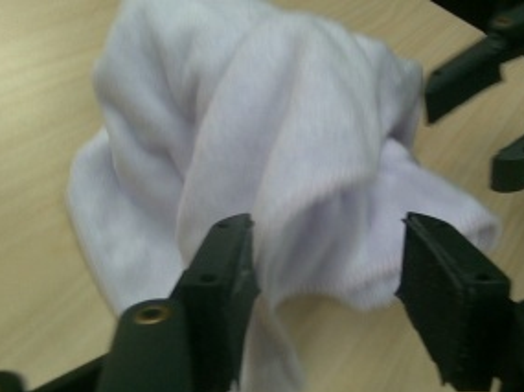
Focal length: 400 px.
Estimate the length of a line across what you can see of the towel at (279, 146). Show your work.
True span ≈ 17.8 cm
Endpoints: (105, 295), (391, 52)
Apparent span = √((391 − 105)² + (295 − 52)²) = 375 px
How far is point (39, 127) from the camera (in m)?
0.23
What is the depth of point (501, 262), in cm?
25.6
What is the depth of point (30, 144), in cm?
22.7
